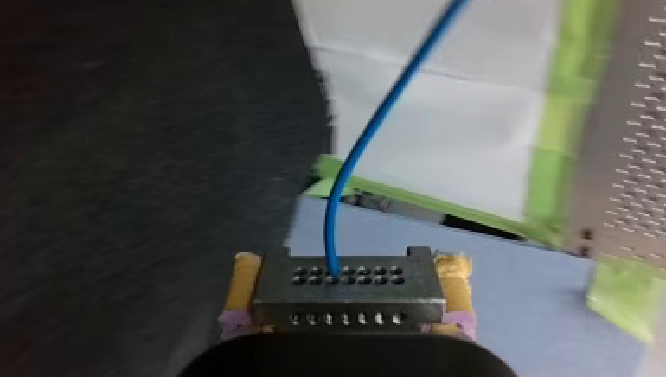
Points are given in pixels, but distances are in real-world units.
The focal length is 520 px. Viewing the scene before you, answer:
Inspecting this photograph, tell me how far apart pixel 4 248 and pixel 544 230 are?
549mm

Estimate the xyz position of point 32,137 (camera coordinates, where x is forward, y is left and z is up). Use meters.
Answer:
(0.417, 0.237, 0.040)

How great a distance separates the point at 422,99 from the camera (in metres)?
0.58

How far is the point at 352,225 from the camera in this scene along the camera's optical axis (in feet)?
2.49

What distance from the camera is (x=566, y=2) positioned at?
42.6 cm

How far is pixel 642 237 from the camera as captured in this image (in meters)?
0.55

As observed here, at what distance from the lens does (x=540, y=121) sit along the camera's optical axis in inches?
20.41

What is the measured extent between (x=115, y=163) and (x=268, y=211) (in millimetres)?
182

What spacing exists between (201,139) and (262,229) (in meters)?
0.12

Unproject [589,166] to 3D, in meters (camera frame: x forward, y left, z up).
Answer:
(0.527, -0.260, 0.022)

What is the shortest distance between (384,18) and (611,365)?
537 millimetres

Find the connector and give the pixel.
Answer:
(348, 291)

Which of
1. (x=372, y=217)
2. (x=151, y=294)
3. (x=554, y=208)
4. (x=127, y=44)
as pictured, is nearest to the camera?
(x=127, y=44)

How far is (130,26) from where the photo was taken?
0.47 meters

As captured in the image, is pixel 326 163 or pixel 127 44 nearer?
pixel 127 44

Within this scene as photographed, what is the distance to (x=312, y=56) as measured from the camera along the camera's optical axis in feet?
2.14

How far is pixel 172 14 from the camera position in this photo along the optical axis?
1.654 ft

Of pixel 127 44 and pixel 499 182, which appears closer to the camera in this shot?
pixel 127 44
